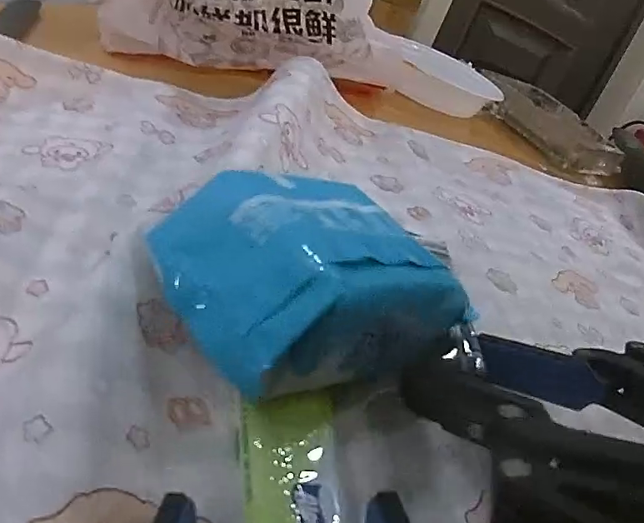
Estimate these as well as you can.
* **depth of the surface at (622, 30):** 74.0 inches
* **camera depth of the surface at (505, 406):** 5.4 inches
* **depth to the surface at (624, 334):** 11.2 inches
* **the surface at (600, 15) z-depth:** 72.4 inches
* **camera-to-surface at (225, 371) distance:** 5.2 inches
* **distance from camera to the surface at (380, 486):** 5.7 inches
